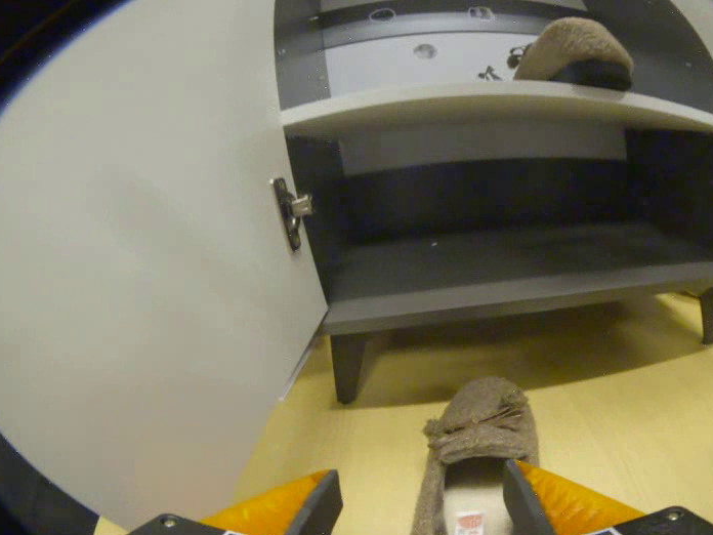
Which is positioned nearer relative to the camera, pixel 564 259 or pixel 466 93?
pixel 466 93

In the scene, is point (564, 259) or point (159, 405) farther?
point (564, 259)

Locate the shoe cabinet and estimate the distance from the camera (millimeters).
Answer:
(516, 274), 291 millimeters

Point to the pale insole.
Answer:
[470,493]

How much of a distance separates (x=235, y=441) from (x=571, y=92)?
33.8 cm

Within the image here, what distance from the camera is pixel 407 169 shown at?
0.49m

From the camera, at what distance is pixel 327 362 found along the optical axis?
41.9 centimetres

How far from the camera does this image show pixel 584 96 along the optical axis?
177mm

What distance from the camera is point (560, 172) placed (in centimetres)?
43.9

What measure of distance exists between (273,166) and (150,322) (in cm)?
15.5

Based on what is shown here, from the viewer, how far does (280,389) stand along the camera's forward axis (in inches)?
7.19

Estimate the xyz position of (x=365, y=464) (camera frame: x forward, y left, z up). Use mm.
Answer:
(240, 0, -195)

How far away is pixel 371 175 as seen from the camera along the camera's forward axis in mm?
504

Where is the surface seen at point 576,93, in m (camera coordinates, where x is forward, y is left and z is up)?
(0.178, -0.157, 0.163)

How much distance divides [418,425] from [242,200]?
266mm

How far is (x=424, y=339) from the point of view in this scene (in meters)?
0.42

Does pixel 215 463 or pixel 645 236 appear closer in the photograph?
pixel 215 463

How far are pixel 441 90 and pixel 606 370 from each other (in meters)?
0.36

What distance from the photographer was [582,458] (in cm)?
17.8

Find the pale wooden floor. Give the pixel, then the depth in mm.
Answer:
[661,427], 167 mm
